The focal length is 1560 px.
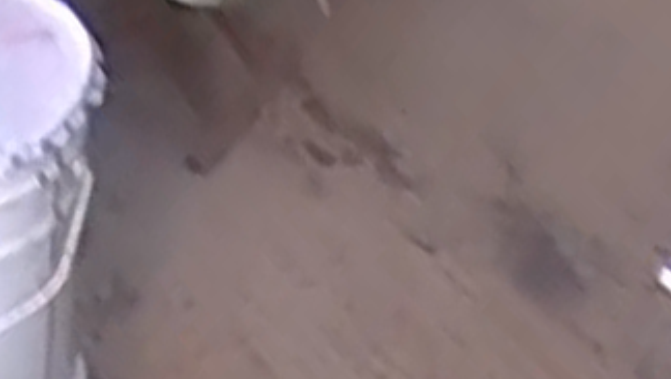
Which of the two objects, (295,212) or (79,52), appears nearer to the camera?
(79,52)

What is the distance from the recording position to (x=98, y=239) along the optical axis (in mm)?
2167

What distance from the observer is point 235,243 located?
7.313ft

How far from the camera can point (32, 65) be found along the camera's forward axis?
1.239 meters

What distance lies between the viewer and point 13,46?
49.51 inches

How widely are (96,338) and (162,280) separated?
0.135 m

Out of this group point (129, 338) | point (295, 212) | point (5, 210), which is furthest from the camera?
point (295, 212)

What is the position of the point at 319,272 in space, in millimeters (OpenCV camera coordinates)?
(-22, 118, 2220)

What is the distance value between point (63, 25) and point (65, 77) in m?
0.067

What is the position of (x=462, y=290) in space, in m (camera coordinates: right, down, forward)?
(0.177, 0.141, 2.173)

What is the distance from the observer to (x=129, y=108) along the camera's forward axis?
7.557 ft

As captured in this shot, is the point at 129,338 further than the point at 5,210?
Yes

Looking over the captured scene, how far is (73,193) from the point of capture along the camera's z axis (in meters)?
1.248

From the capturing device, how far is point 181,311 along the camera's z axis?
6.903 feet

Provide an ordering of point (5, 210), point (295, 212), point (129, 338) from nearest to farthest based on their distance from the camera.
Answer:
point (5, 210), point (129, 338), point (295, 212)

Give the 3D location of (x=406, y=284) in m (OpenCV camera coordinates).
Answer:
(0.100, 0.133, 2.182)

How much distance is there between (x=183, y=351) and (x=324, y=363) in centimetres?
18.3

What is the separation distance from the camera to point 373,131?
2481 mm

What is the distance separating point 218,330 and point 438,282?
332 mm

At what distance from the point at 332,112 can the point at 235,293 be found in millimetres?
460

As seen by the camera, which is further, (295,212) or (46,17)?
(295,212)

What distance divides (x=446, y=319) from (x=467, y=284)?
3.74 inches

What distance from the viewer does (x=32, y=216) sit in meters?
1.209
